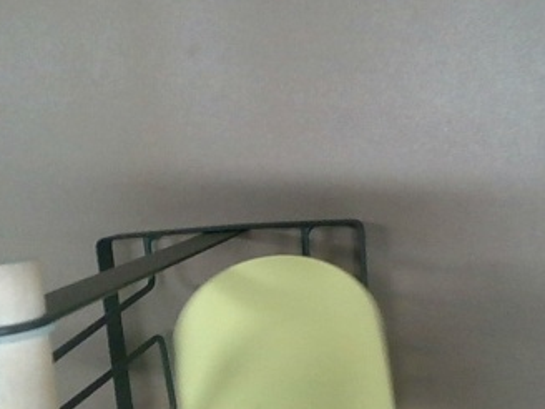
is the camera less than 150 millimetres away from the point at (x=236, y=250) No
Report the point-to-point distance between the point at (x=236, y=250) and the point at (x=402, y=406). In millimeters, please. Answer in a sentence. The distance separating the point at (x=236, y=250) and the point at (x=402, y=406) is roughly 111 millimetres.
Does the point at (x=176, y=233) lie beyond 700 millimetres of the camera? No
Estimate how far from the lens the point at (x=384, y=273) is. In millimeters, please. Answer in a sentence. The distance from the camera to the point at (x=384, y=273) is 301 millimetres.
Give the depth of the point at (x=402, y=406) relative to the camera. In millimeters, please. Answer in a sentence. The point at (x=402, y=406) lies at roughly 304 millimetres from the camera.
